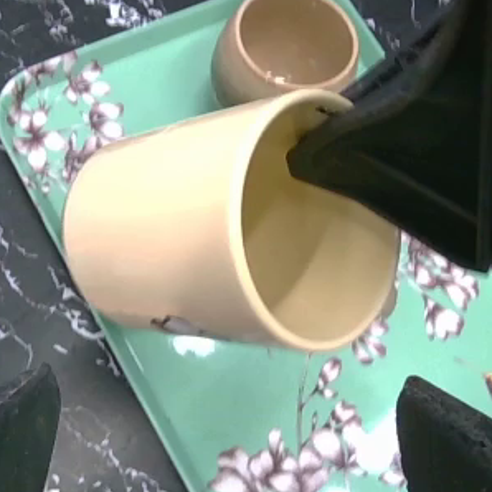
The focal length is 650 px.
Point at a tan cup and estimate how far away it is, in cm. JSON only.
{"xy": [193, 236], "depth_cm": 18.5}
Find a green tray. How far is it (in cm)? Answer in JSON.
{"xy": [278, 436], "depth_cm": 44.8}
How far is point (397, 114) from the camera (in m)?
0.178
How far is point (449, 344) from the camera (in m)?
0.489
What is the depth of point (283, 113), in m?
0.198
